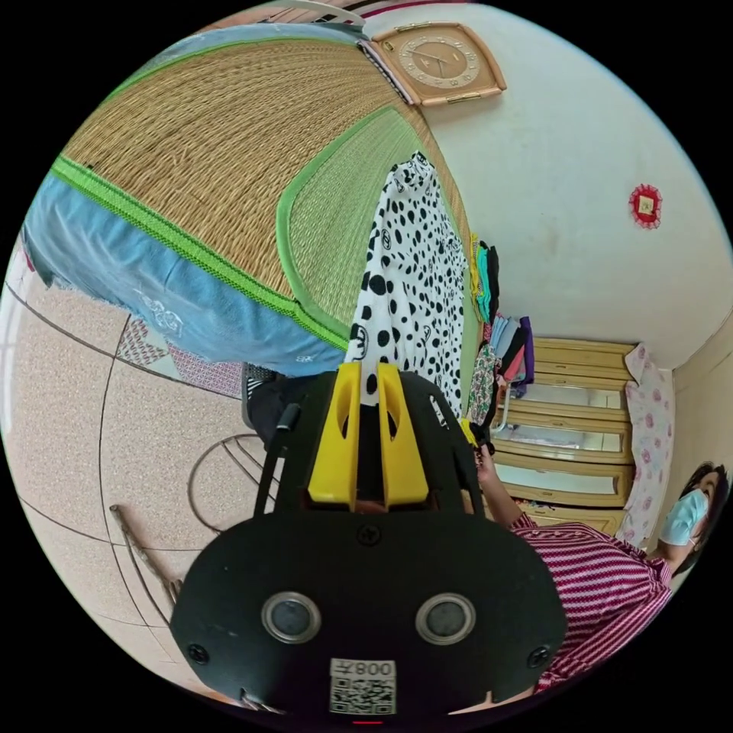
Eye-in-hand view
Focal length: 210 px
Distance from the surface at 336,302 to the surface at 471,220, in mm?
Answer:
It's about 1142 millimeters.
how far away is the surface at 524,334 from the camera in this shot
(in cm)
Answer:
It's roughly 139 centimeters from the lens.
